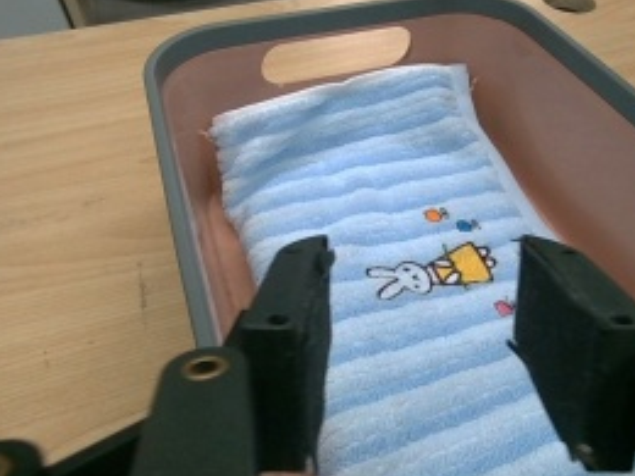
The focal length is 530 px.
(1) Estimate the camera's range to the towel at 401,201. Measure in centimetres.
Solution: Around 26.4 cm
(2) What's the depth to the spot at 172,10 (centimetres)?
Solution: Around 171.2 cm
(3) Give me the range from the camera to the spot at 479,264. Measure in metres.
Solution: Around 0.239 m
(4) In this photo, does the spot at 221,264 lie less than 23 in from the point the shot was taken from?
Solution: Yep
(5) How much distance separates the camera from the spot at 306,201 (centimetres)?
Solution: Around 26.6 cm
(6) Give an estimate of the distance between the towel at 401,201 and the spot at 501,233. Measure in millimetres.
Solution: Around 52 mm
